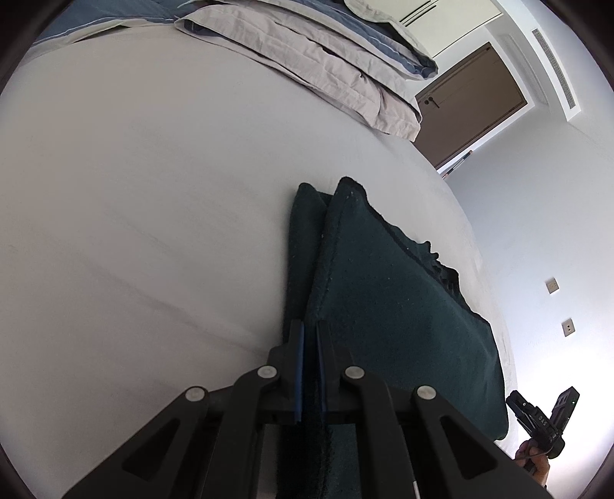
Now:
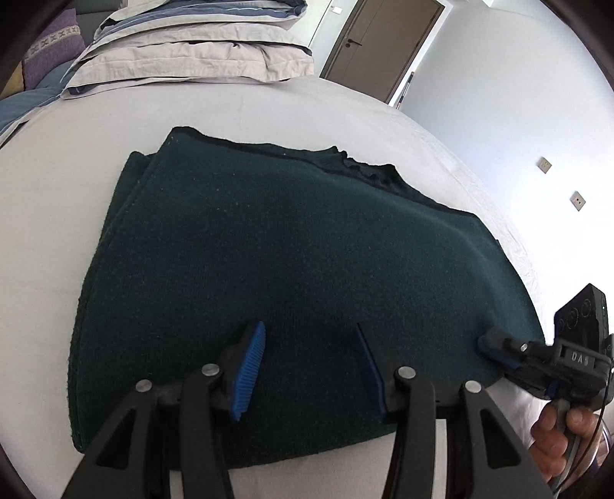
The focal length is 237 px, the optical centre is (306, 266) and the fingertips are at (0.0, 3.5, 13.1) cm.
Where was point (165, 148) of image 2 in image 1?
[343, 201]
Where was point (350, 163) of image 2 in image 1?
[434, 263]
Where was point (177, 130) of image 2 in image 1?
[352, 184]
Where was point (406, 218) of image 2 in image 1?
[463, 330]
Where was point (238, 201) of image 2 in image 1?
[398, 301]
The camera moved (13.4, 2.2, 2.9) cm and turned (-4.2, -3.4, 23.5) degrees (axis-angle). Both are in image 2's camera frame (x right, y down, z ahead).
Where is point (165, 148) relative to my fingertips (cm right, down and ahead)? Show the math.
In image 1: (343, 201)
Lens distortion: too large to triangulate
Depth by eye ≈ 16.4 cm
Right of the camera ≈ -12.6 cm
Down from the camera ≈ -10.5 cm
From the fingertips = (right, down, depth) - fingertips = (-12.6, -10.5, 16.4) - (0.0, 3.5, 13.1) = (-12.6, -14.0, 3.3) cm
Would closing now pinch that exact spot? no
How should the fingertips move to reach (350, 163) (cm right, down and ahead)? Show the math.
In image 1: (434, 263)
Lens distortion: too large to triangulate
Depth by eye ≈ 27.3 cm
Right of the camera ≈ 5.4 cm
Down from the camera ≈ -12.8 cm
From the fingertips = (right, down, depth) - fingertips = (5.4, -12.8, 27.3) - (0.0, 3.5, 13.1) = (5.4, -16.3, 14.2) cm
Would closing now pinch that exact spot? no
